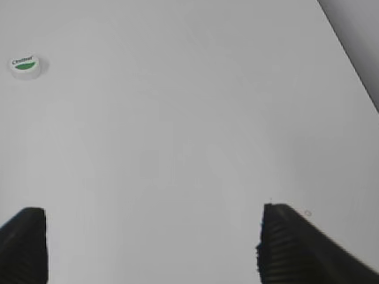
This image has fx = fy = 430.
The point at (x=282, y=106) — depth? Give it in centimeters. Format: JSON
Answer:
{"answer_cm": 47.2}
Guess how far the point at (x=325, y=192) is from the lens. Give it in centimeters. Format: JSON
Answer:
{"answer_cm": 41.0}
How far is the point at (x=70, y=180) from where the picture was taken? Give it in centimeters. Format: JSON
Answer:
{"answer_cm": 38.6}
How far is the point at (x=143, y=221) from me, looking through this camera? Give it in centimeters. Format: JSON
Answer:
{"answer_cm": 37.1}
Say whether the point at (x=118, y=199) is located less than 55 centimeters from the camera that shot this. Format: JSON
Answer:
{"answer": true}
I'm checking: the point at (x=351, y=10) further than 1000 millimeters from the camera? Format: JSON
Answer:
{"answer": false}
